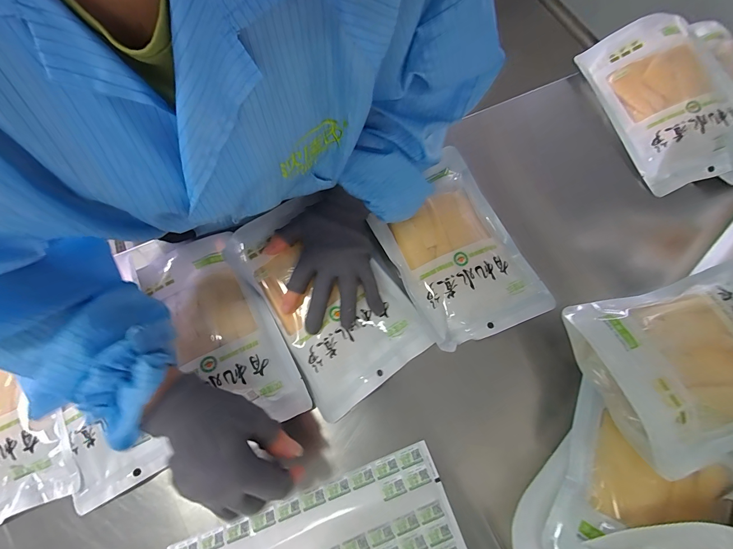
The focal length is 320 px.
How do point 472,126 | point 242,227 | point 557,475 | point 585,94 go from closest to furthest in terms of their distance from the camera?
1. point 557,475
2. point 242,227
3. point 585,94
4. point 472,126

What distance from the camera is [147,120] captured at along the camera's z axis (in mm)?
194

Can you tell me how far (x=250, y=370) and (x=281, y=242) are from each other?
151 millimetres

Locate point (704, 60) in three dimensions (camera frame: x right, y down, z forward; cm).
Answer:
(49.4, -31.3, 46.9)

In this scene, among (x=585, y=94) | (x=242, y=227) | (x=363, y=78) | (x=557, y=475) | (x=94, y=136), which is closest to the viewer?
(x=94, y=136)

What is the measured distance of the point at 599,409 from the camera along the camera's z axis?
0.311m

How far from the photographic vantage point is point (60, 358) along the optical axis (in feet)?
0.770

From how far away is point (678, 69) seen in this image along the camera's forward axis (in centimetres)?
45.5

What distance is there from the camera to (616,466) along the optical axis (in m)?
0.291

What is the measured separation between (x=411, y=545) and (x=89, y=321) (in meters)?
0.369

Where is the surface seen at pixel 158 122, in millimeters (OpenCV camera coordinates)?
(-130, -95, 201)

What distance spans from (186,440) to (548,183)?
76.6 centimetres

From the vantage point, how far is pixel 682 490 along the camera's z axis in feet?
0.907

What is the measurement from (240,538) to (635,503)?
1.236 feet

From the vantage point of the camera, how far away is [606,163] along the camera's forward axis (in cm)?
51.7

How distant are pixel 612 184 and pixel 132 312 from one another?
67.5 cm

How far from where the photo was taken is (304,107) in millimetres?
243

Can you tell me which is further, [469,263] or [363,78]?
[469,263]

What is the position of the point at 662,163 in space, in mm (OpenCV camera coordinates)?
(408, -153, 442)

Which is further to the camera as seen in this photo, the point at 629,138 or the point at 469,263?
the point at 629,138

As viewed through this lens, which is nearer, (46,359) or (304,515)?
(46,359)

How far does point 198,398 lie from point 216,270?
181 millimetres

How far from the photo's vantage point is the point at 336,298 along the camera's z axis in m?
0.376
